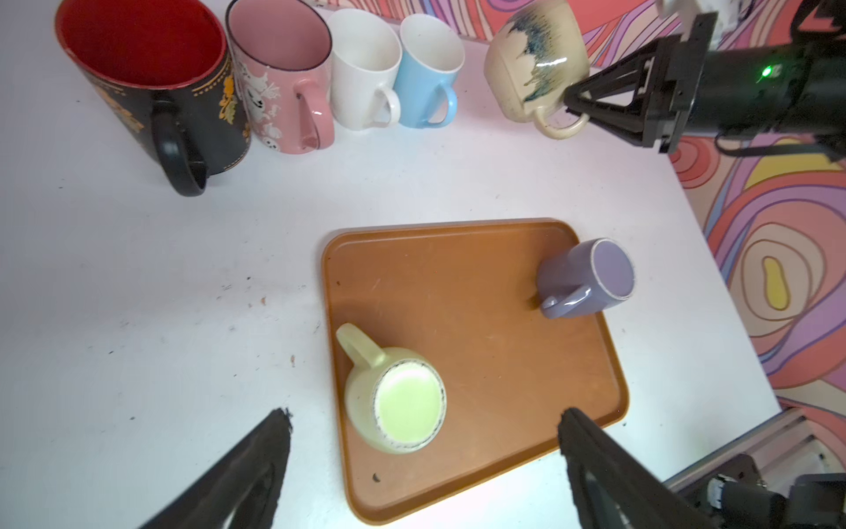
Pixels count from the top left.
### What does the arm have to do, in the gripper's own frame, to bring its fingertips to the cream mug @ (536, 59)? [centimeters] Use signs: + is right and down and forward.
[10.5, -12.0, 26.6]

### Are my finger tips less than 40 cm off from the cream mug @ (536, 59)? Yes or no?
yes

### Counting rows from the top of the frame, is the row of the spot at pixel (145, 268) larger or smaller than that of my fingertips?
smaller

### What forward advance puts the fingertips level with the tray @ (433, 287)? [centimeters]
24.6

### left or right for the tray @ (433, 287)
right

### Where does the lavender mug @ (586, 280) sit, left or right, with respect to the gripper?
right

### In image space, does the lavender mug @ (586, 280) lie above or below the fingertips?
above

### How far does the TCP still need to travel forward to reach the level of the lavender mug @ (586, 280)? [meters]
0.238

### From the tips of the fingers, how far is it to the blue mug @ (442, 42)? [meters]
0.412

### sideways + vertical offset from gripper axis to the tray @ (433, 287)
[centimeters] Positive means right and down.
[1.1, 10.4]

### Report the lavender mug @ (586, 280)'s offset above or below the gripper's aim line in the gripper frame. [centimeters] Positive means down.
8.9

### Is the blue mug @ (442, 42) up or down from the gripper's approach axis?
up

